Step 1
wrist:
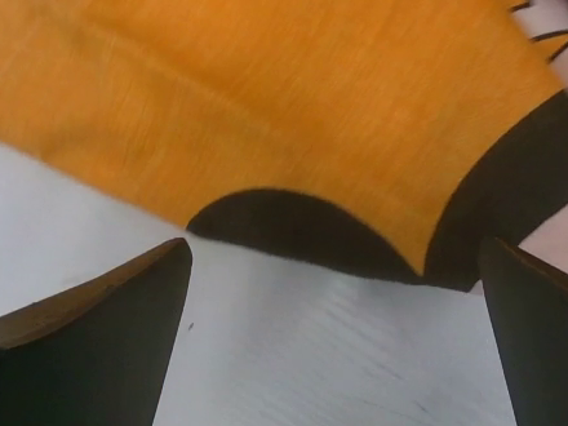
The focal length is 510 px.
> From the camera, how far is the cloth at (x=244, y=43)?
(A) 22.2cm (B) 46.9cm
A
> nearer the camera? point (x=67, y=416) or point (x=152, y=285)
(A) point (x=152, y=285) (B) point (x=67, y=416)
B
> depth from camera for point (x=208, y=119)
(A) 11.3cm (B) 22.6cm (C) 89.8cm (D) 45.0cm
B
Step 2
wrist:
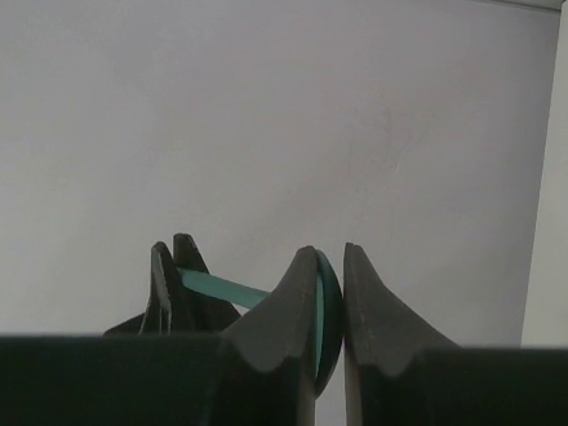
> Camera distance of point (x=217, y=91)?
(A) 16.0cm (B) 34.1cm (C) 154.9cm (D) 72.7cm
D
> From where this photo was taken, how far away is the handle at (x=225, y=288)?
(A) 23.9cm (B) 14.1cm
A
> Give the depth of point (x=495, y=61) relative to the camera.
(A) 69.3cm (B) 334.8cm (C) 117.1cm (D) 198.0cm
A
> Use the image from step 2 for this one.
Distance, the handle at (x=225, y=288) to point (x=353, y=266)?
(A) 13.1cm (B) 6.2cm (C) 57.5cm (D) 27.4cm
A
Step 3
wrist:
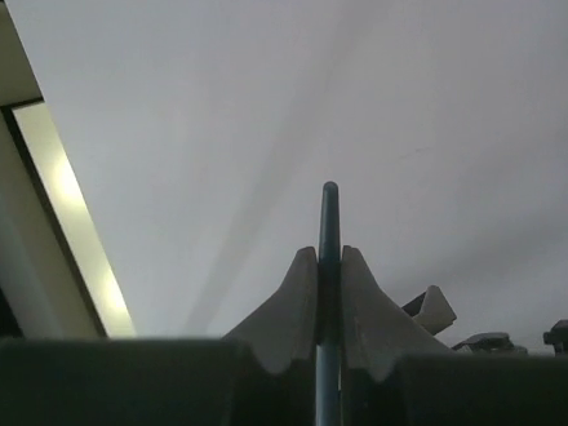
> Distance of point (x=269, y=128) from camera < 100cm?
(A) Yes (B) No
A
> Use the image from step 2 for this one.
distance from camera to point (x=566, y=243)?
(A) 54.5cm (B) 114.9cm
A
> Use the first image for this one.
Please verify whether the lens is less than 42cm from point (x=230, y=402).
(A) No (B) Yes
B
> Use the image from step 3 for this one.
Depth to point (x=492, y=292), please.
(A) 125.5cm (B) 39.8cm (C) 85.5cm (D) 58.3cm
C
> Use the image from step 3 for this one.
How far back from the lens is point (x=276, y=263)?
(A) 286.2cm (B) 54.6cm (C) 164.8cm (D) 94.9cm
D
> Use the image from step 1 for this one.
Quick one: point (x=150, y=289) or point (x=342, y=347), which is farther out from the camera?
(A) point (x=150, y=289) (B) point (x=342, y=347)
B
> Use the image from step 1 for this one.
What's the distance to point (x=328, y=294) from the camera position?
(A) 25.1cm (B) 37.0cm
A
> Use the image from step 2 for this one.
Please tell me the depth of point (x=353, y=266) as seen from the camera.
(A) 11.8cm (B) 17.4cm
A
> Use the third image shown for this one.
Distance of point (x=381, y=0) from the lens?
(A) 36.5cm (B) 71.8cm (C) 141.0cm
B
